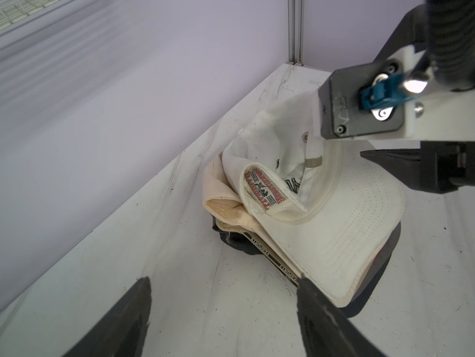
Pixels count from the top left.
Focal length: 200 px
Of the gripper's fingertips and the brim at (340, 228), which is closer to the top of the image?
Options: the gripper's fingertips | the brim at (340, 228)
the brim at (340, 228)
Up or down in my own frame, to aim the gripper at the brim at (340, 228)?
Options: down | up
down
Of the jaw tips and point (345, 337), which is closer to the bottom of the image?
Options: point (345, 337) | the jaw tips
point (345, 337)
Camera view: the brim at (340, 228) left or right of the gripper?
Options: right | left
right
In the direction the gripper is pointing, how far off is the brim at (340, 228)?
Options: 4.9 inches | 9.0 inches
4.9 inches
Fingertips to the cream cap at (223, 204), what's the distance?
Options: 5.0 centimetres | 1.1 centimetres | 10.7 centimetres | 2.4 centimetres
10.7 centimetres
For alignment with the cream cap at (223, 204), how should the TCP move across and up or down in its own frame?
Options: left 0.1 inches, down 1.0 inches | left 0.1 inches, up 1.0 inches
left 0.1 inches, down 1.0 inches
